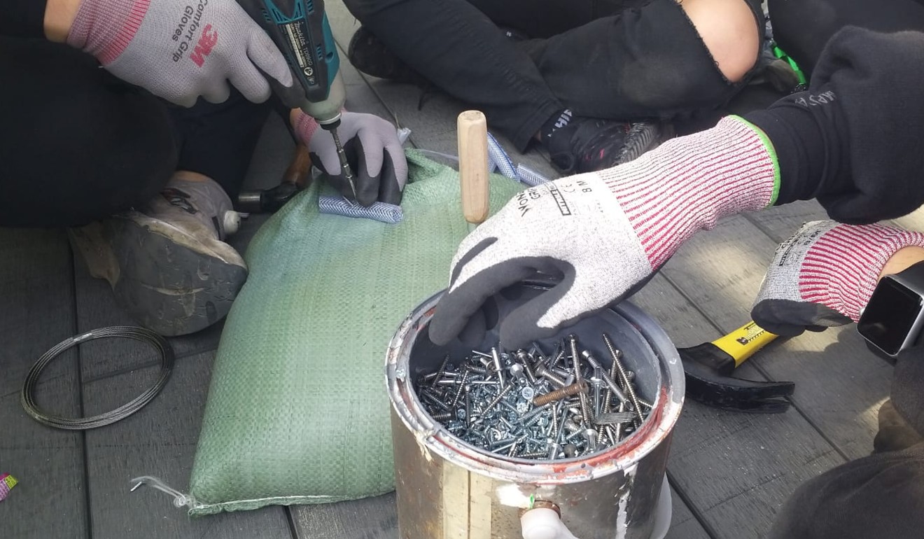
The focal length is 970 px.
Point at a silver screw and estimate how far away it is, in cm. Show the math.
Position in the image: (623, 375)
Edges: (604, 333), (643, 421)
Apparent size = sqrt((643 - 604)**2 + (421 - 333)**2) = 96 px
Actual size ~ 5.6 cm
Distance = focal length * actual size / apparent size = 970 * 5.6 / 96 = 56.6 cm
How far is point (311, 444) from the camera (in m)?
0.646
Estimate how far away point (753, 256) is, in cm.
83.1
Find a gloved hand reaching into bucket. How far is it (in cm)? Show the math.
Position in the image: (604, 231)
Edges: (430, 323), (768, 148)
Apparent size = sqrt((768 - 430)**2 + (323 - 148)**2) = 381 px
Actual size ~ 21.4 cm
Distance = focal length * actual size / apparent size = 970 * 21.4 / 381 = 54.5 cm
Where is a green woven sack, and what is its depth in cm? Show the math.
Position in the image: (323, 348)
Edges: (234, 509), (425, 159)
Apparent size = sqrt((425 - 234)**2 + (509 - 159)**2) = 399 px
Actual size ~ 28.1 cm
Distance = focal length * actual size / apparent size = 970 * 28.1 / 399 = 68.3 cm
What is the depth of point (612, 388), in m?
0.565
